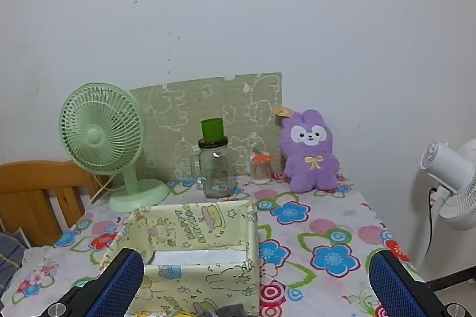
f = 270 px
If this photo were flipped left to right, would the purple plush rabbit appear to the right or left of the green desk fan?
left
Put a dot at the midpoint of the purple plush rabbit and the green desk fan: is the green desk fan to the dot's left or right?
left
